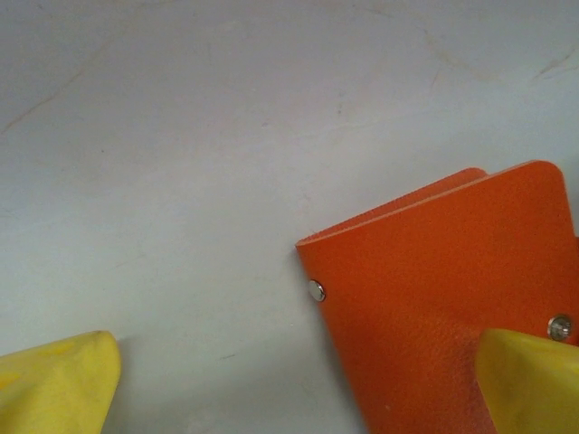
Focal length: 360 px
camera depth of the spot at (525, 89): 122 millimeters
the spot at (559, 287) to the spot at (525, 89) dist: 68 millimeters
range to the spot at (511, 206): 99 millimeters
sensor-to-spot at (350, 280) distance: 97 millimeters
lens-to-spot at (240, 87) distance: 106 millimeters
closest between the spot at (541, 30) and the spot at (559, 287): the spot at (559, 287)
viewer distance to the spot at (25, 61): 96 millimeters
